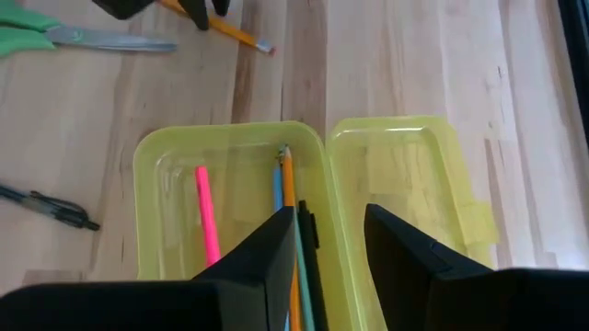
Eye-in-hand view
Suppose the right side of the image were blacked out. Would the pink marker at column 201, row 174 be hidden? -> No
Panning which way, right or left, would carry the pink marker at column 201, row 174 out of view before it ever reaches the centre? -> Right
